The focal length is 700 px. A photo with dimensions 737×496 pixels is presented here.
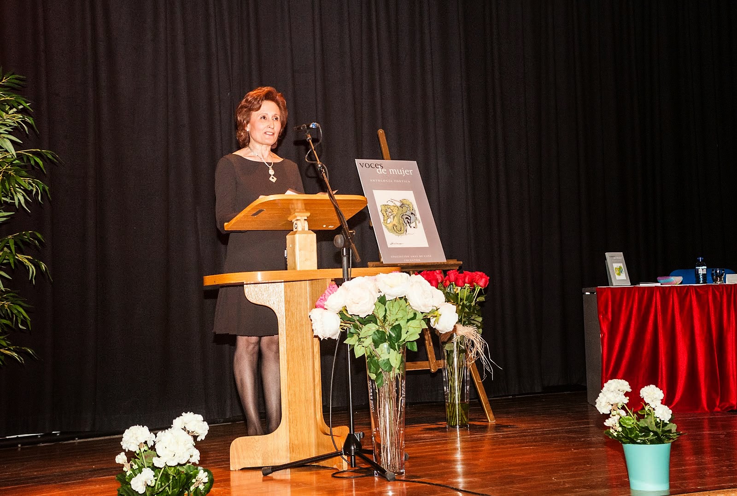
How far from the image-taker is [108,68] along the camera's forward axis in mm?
4469

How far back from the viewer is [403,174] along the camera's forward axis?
429 cm

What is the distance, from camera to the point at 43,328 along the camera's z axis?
4219mm

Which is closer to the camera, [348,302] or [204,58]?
[348,302]

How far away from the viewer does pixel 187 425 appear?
197 cm

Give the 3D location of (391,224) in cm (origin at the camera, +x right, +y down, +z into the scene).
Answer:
(14, -14, 411)

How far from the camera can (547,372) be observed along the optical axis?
553 centimetres

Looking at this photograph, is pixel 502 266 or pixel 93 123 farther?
pixel 502 266

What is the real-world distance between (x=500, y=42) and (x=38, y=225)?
369cm

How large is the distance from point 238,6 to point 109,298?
7.07 ft

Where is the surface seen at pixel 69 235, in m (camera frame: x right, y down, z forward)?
(-1.86, -0.08, 4.33)

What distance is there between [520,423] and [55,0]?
3875 mm

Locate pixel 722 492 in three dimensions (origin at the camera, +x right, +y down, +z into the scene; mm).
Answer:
(1239, 853, 2436)

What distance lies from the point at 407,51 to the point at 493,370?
2528mm

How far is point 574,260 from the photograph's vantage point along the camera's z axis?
5.70 metres

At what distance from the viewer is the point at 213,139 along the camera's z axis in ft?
15.4

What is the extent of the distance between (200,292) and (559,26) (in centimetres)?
366

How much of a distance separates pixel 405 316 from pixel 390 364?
0.20 meters

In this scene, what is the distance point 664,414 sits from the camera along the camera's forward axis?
240 cm

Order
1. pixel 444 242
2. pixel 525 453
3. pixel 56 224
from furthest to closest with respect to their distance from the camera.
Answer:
pixel 444 242 > pixel 56 224 > pixel 525 453

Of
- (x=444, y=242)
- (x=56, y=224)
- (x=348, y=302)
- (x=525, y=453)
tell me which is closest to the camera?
(x=348, y=302)

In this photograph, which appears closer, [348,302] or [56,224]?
[348,302]

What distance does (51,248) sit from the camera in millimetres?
4273
